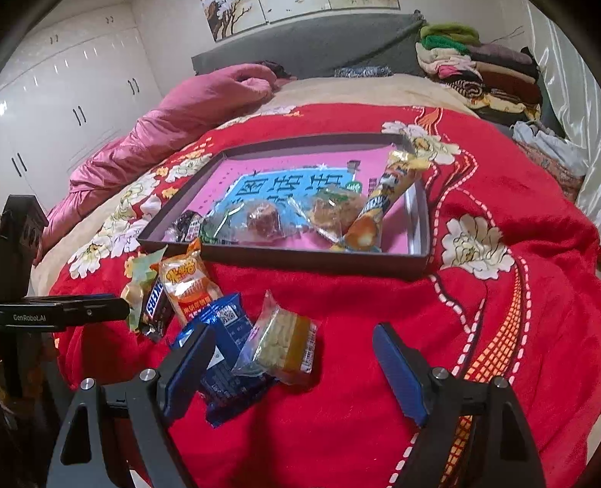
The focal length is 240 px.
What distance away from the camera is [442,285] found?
0.139 metres

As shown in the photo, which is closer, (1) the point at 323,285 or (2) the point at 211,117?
(1) the point at 323,285

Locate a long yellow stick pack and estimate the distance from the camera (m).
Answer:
[386,201], 0.170 m

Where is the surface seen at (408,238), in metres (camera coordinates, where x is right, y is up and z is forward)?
(0.089, 0.005, 0.181)

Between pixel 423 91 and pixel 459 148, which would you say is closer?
pixel 459 148

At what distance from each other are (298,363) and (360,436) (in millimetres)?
57

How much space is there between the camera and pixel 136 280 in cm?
18.9

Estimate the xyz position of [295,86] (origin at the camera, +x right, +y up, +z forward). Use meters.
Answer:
(-0.027, 1.023, 1.269)

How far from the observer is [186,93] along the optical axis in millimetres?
647

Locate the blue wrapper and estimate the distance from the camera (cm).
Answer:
(229, 331), 13.4 cm

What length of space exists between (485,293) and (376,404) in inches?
4.18

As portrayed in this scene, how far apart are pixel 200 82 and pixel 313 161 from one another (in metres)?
0.711

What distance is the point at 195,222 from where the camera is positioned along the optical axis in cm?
22.6

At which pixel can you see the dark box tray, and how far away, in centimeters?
(283, 258), 17.0 centimeters

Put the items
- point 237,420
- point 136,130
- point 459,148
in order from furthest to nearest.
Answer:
1. point 136,130
2. point 459,148
3. point 237,420

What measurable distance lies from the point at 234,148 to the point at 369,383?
0.390 meters

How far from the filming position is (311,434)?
10.0 cm

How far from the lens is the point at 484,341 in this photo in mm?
104

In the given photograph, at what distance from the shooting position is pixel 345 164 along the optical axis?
0.966ft

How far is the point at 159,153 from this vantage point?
64.6cm
